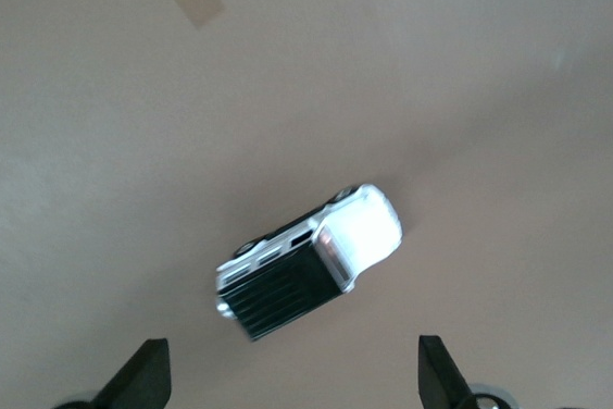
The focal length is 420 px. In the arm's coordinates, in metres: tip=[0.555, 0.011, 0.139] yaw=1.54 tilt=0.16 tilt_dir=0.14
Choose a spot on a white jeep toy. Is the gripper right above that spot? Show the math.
White jeep toy: pixel (307, 260)
Where the gripper would land: (301, 244)
Gap right in the image ≈ 0.003 m
Gap up in the image ≈ -0.010 m
Image right, in the arm's axes = (cos(yaw), sin(yaw)) = (cos(1.54), sin(1.54)) = (0.031, 1.000)
Image up, in the arm's axes = (-sin(yaw), cos(yaw)) = (-1.000, 0.031)
Move = gap right × image right + gap up × image up = 0.003 × (0.031, 1.000) + (-0.010) × (-1.000, 0.031) = (0.010, 0.003) m
Target = tip + move = (0.555, 0.011) + (0.010, 0.003) = (0.565, 0.014) m
Distance to move = √(0.010² + 0.003²) = 0.010 m
Lined up (within 0.02 m)? 0.010 < 0.02, so yes
